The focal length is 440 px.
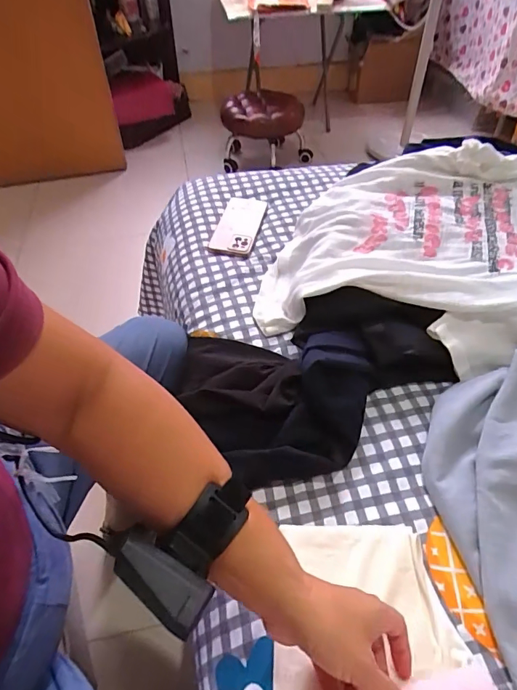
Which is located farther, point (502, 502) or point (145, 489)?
point (502, 502)

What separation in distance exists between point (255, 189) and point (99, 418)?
2.204 feet

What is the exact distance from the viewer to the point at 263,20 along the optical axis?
5.256 ft

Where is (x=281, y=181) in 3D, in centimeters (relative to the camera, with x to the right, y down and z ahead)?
(4.5, -32.0, 86.9)

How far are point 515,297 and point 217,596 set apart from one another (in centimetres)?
48.8

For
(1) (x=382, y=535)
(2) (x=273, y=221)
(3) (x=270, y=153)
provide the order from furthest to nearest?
(3) (x=270, y=153) > (2) (x=273, y=221) > (1) (x=382, y=535)

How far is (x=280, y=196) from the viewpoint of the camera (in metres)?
0.848

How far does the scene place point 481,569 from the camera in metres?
0.415

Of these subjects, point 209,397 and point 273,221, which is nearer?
point 209,397

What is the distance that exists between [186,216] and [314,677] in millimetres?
718

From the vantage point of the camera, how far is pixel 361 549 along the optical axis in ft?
1.387

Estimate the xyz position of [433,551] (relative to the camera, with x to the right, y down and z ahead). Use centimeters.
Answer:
(17.2, 20.4, 43.8)

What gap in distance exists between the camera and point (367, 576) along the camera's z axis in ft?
1.336

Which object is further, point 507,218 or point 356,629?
point 507,218

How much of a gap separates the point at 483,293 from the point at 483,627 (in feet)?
1.205

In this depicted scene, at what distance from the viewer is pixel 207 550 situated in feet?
0.989

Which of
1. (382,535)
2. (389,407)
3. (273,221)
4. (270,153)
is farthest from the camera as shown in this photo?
(270,153)

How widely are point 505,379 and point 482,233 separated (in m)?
0.246

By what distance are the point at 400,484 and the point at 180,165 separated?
68.98 inches

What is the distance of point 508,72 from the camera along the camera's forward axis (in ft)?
5.283

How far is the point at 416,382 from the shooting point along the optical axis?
1.852 feet

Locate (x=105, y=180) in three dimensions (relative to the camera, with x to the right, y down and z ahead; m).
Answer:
(-0.634, -0.682, 1.844)

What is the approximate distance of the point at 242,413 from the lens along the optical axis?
0.497m
